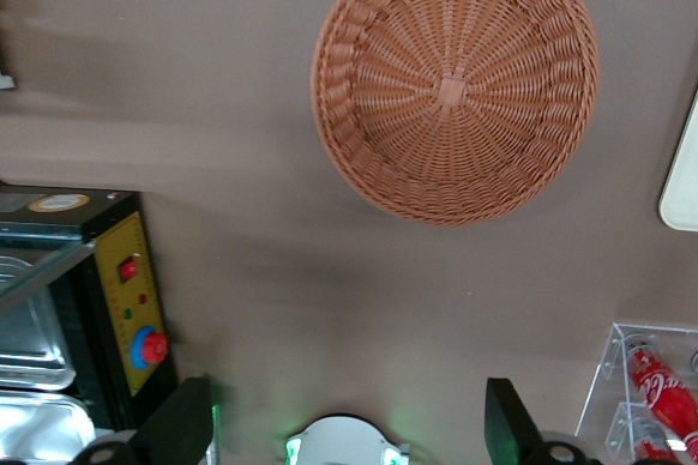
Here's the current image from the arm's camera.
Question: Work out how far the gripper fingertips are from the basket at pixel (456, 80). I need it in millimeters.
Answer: 430 mm

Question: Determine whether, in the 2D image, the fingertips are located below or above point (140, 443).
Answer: above

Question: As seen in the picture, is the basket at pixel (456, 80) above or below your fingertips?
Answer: above

